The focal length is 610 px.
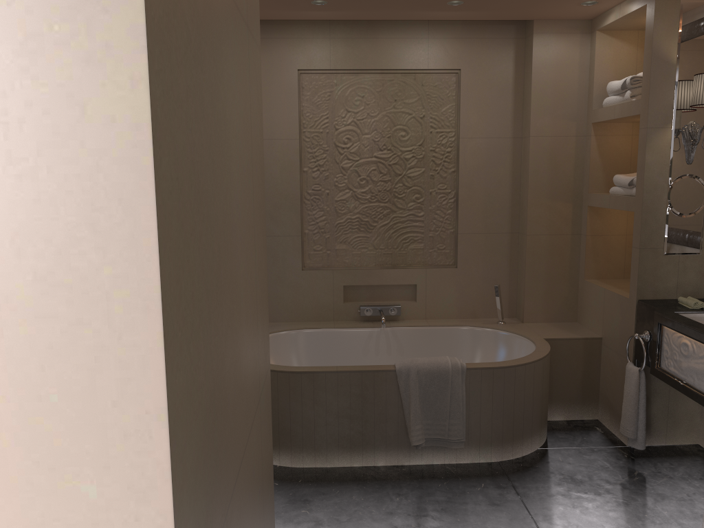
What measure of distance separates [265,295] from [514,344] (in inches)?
117

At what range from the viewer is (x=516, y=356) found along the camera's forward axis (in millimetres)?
3851

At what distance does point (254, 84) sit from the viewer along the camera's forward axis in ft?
3.51

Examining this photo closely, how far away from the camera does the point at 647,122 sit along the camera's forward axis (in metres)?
3.21

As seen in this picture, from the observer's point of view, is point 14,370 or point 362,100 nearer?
point 14,370

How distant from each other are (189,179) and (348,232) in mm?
3618

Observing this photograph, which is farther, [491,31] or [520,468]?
[491,31]

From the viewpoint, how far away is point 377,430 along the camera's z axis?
3.24 metres

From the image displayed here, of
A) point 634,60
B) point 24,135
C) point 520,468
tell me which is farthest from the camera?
point 634,60

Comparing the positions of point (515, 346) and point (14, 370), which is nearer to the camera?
point (14, 370)

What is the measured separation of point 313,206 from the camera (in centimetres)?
413

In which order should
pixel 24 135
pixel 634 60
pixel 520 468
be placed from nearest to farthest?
pixel 24 135
pixel 520 468
pixel 634 60

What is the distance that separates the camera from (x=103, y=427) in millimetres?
464

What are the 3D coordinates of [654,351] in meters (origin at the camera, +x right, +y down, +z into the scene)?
(1.53, 0.44, 3.08)

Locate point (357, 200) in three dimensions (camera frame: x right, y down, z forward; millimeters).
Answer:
(35, -431, 4133)

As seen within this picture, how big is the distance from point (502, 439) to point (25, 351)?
124 inches

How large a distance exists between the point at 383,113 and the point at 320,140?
457mm

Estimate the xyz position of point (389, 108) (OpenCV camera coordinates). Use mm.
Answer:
(249, -1035, 4051)

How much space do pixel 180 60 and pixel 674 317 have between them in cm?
298

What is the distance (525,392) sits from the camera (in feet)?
10.9

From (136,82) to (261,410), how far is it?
788 millimetres

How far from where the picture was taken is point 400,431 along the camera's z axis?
3.24 meters

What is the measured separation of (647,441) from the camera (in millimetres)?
3476
